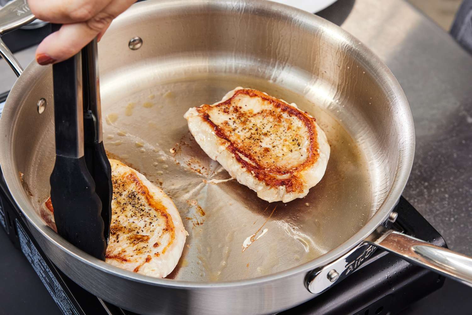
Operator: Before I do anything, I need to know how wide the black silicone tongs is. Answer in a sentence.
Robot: That'd be about 3.2 centimetres.
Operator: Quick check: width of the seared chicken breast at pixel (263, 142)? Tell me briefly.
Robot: Best guess: 8.1 centimetres.
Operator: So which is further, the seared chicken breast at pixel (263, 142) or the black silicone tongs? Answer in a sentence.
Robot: That would be the seared chicken breast.
